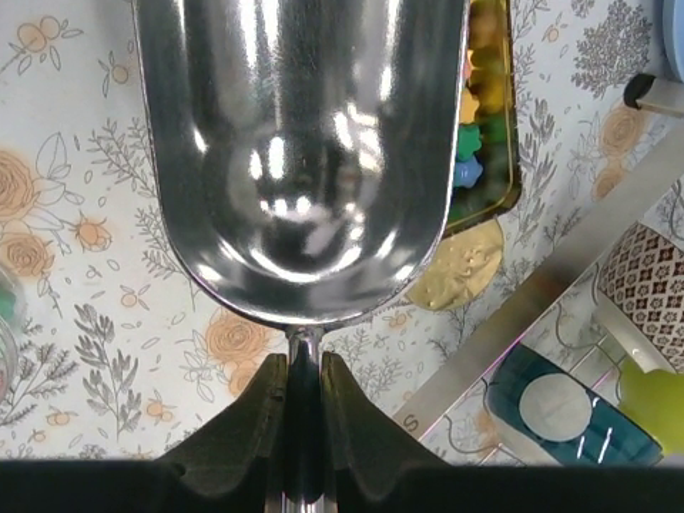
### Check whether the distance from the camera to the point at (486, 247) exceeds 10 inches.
yes

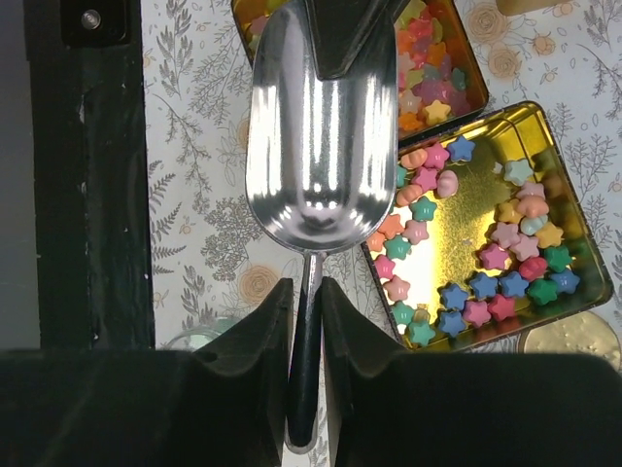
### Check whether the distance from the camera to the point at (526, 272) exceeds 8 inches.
yes

